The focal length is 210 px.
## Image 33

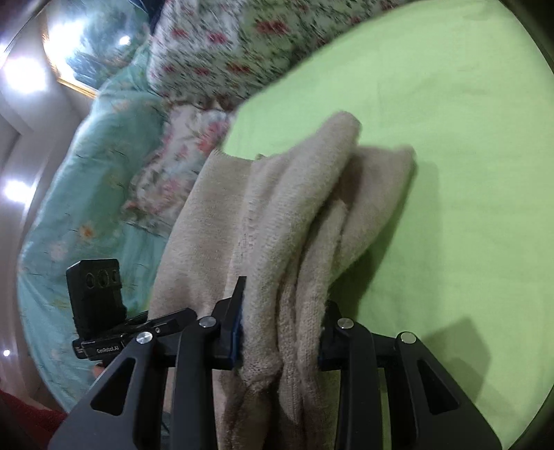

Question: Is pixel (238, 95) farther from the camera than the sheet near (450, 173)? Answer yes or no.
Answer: Yes.

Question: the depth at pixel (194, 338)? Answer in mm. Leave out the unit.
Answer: 69

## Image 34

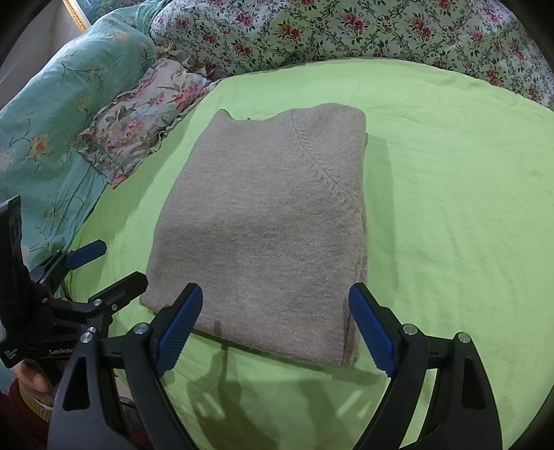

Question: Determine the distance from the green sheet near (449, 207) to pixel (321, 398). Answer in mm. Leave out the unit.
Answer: 223

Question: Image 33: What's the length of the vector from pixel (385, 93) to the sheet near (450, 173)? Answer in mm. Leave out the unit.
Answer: 104

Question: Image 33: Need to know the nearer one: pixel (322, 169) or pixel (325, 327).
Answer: pixel (325, 327)

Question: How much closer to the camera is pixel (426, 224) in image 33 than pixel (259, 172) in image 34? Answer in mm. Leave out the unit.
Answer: 97

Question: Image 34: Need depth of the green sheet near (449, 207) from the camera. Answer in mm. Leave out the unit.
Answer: 172

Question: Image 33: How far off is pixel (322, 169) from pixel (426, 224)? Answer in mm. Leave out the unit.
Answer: 71

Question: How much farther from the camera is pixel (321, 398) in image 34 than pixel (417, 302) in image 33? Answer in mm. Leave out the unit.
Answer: 38

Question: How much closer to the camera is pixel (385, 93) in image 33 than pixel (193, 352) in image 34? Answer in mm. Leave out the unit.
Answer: 38

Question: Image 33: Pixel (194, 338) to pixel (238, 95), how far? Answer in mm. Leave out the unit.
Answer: 557

